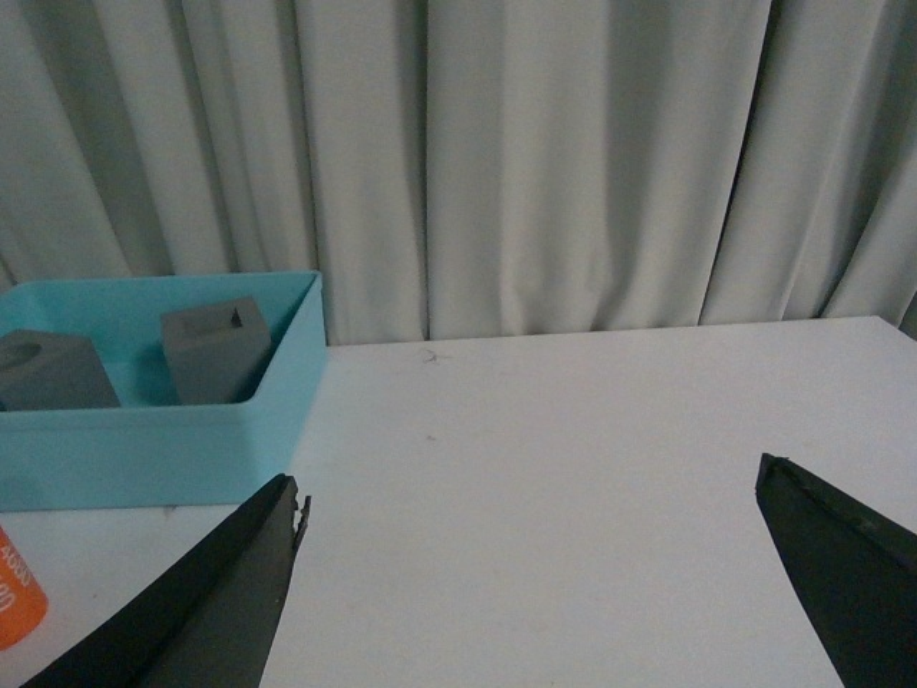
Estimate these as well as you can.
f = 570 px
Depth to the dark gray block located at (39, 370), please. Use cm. Close to 47.7 cm.
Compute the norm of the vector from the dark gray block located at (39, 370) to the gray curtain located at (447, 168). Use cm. Somewhere around 39.8 cm.
